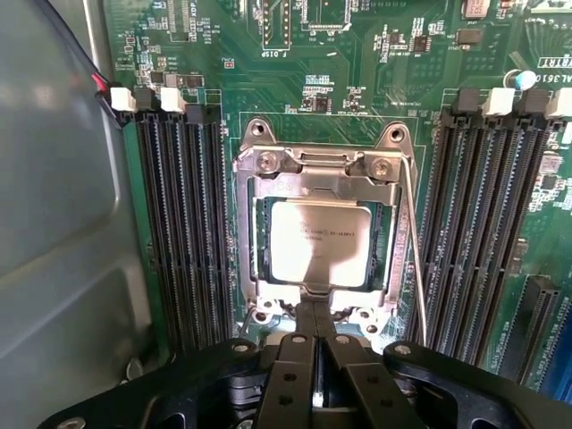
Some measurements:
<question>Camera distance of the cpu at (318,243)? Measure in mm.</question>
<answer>Somewhere near 156 mm.</answer>
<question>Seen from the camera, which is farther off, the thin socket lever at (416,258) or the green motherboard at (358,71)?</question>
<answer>I think the thin socket lever.</answer>
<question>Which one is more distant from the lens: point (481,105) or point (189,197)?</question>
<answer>Point (189,197) is the farther one.</answer>
